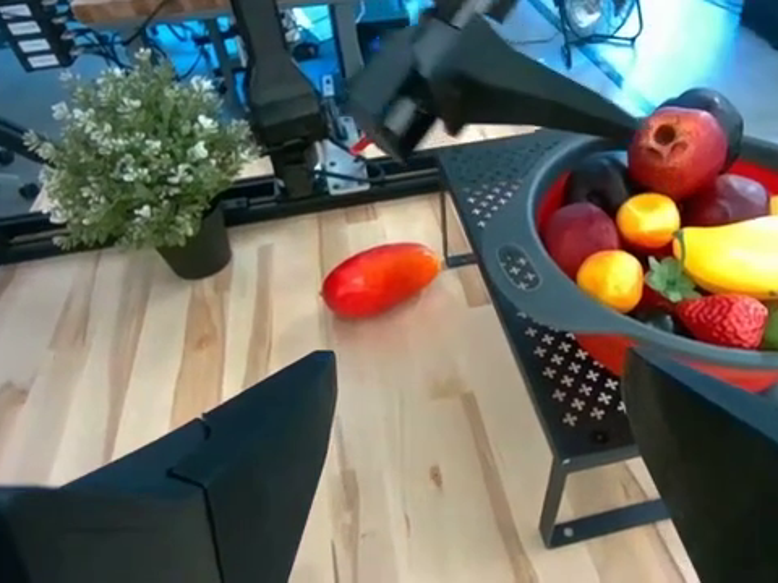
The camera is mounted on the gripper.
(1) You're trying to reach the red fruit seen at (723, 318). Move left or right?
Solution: right
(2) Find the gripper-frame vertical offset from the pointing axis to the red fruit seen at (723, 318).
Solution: 3.5 cm down
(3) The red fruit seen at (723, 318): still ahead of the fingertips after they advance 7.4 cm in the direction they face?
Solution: yes
